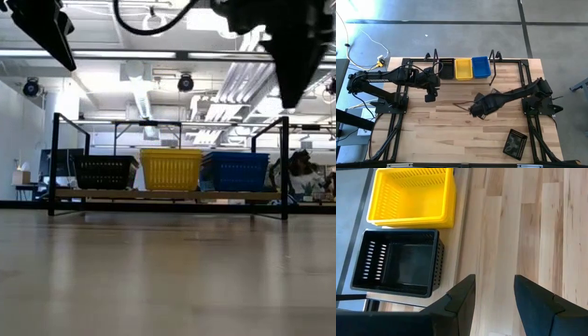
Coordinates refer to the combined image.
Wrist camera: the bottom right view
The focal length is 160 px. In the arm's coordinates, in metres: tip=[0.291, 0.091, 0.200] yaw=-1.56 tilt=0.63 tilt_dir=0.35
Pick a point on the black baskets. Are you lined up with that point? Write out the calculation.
Black baskets: at (396, 262)
Going straight down, the gripper lands at: (514, 289)
Offset right in the image ≈ -0.242 m
Offset up in the image ≈ 0.056 m
Image right, in the arm's axes = (cos(yaw), sin(yaw)) = (cos(-1.56), sin(-1.56)) = (0.011, -1.000)
Image up, in the arm's axes = (-sin(yaw), cos(yaw)) = (1.000, 0.011)
Move = offset right × image right + offset up × image up = -0.242 × (0.011, -1.000) + 0.056 × (1.000, 0.011) = (0.053, 0.243) m
Goal = tip + move = (0.291, 0.091) + (0.053, 0.243) = (0.344, 0.334) m
Length of the move = √(0.053² + 0.243²) = 0.249 m
Lined up (within 0.02 m)? 0.249 ≥ 0.02, so no
